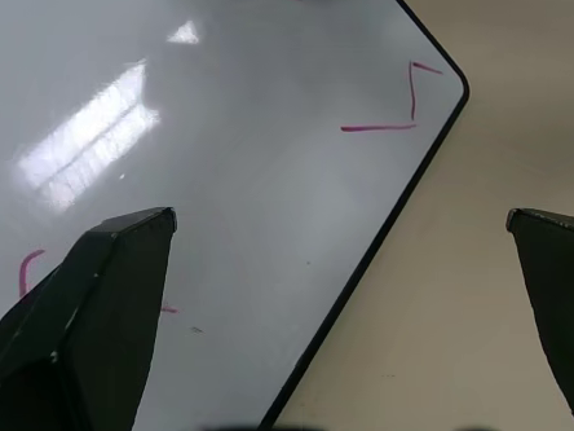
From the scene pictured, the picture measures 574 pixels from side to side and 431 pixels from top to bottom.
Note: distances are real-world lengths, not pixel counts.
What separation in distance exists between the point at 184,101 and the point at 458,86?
16.7cm

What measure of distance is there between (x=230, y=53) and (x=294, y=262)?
91 mm

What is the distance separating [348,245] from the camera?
0.720 feet

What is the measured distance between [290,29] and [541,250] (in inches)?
6.88

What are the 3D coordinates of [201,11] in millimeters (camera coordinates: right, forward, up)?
(-36, 210, 86)

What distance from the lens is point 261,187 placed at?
20.5 cm

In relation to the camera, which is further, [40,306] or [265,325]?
[265,325]

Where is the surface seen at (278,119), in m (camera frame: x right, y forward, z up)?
(-0.004, 0.217, 0.041)

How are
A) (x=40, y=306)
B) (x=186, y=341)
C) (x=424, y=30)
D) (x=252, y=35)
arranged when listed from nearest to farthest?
(x=40, y=306) < (x=186, y=341) < (x=252, y=35) < (x=424, y=30)

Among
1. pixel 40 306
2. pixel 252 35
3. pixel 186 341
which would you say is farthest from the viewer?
pixel 252 35

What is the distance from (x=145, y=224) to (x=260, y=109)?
0.135 metres

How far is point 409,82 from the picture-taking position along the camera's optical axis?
0.874ft

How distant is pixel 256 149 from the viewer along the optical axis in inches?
8.19

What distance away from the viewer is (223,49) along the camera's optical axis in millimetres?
211

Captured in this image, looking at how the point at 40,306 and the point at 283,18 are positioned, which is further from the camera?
the point at 283,18

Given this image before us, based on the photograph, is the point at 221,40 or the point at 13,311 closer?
the point at 13,311

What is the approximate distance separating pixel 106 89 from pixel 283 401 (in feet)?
0.424

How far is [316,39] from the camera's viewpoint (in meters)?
0.239

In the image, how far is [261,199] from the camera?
203 mm

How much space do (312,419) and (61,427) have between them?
0.139m

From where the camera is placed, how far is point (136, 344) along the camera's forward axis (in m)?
0.081

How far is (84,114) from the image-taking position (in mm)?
175

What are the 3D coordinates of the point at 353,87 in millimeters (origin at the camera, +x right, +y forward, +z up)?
(32, 245, 63)
